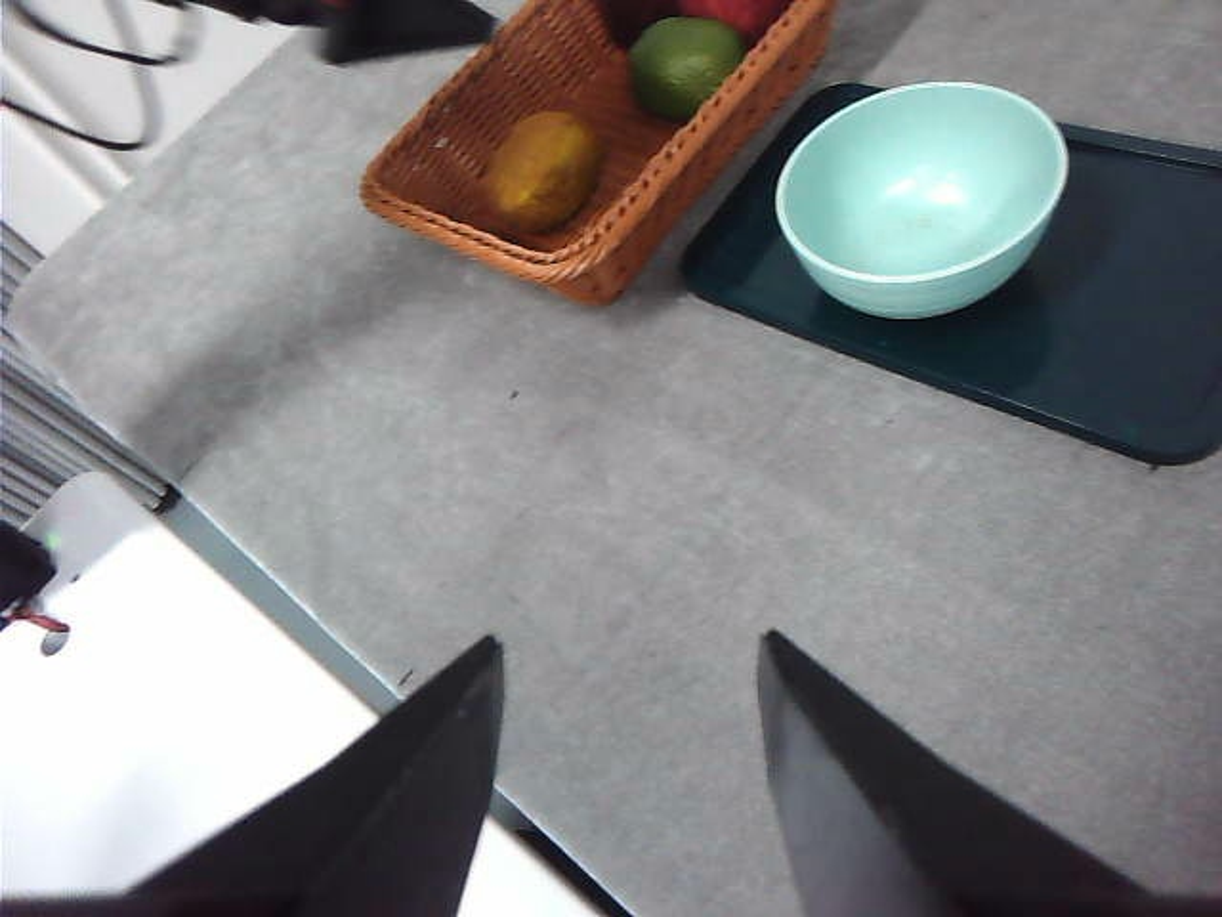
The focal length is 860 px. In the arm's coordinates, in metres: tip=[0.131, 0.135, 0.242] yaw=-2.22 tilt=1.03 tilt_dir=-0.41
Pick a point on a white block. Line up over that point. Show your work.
White block: pixel (172, 726)
Going straight down, the gripper lands at: (858, 902)
Error right in the picture ≈ -0.319 m
Error up in the picture ≈ 0.087 m
Picture right, in the arm's axes = (cos(yaw), sin(yaw)) = (cos(-2.22), sin(-2.22)) = (-0.605, -0.797)
Picture up, in the arm's axes = (-sin(yaw), cos(yaw)) = (0.797, -0.605)
Move = error right * picture right + error up * picture up = -0.319 * (-0.605, -0.797) + 0.087 * (0.797, -0.605) = (0.262, 0.202) m
Goal = tip + move = (0.131, 0.135) + (0.262, 0.202) = (0.393, 0.337) m
Distance to move = sqrt(0.262^2 + 0.202^2) = 0.331 m
Already lined up (within 0.02 m)? 0.331 >= 0.02, so no
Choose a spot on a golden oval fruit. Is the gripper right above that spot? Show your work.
Golden oval fruit: pixel (539, 167)
Going straight down, the gripper lands at: (858, 902)
Error right in the picture ≈ -0.114 m
Error up in the picture ≈ 0.362 m
Picture right, in the arm's axes = (cos(yaw), sin(yaw)) = (cos(-2.22), sin(-2.22)) = (-0.605, -0.797)
Picture up, in the arm's axes = (-sin(yaw), cos(yaw)) = (0.797, -0.605)
Move = error right * picture right + error up * picture up = -0.114 * (-0.605, -0.797) + 0.362 * (0.797, -0.605) = (0.357, -0.128) m
Goal = tip + move = (0.131, 0.135) + (0.357, -0.128) = (0.488, 0.007) m
Distance to move = sqrt(0.357^2 + (-0.128)^2) = 0.379 m
Lined up (within 0.02 m)? 0.379 >= 0.02, so no
